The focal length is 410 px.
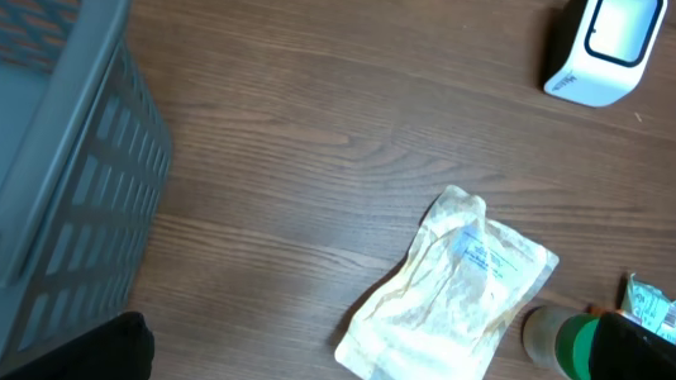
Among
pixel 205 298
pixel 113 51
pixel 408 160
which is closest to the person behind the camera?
pixel 113 51

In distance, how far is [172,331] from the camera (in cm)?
40.8

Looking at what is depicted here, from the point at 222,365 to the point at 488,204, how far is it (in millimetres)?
331

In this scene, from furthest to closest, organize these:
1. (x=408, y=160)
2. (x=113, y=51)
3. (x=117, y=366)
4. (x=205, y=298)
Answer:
(x=408, y=160) > (x=205, y=298) > (x=113, y=51) > (x=117, y=366)

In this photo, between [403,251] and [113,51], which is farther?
[403,251]

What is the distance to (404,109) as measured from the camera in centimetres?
46.8

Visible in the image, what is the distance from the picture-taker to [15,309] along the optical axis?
16.7cm

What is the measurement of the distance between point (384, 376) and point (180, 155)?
30.4 cm

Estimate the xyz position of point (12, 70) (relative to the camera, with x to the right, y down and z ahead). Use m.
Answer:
(-0.312, -0.115, 0.401)

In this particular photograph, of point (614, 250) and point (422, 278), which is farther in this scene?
point (614, 250)

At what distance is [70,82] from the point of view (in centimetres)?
16.5

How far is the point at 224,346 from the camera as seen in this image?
0.412 metres

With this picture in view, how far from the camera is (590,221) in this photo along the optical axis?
0.475 metres

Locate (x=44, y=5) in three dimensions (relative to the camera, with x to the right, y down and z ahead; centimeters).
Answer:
(-19.2, -12.1, 27.4)

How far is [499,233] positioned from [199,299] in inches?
12.59

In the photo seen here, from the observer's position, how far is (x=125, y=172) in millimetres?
288

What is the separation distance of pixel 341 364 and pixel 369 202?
0.545ft

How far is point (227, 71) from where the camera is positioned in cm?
45.1

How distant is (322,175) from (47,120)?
0.987 ft

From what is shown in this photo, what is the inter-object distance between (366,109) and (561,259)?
28.3 centimetres

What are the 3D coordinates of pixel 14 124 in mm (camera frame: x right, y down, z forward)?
(-307, -62, 397)

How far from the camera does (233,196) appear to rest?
43.3 centimetres

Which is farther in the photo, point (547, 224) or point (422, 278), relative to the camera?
point (547, 224)
